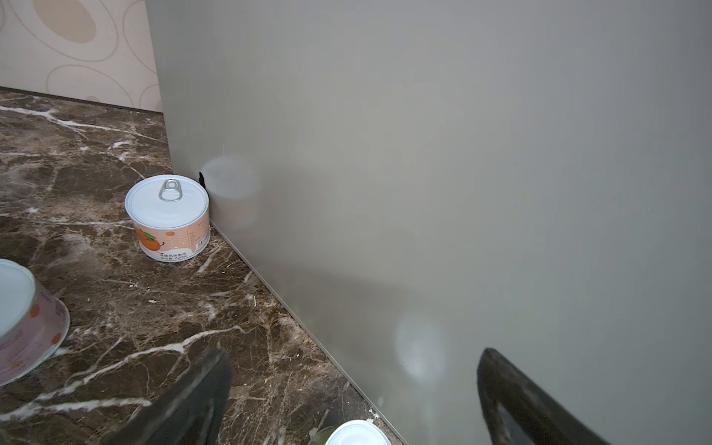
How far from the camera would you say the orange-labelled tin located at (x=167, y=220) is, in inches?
10.4 inches
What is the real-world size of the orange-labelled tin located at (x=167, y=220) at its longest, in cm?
9.5 centimeters
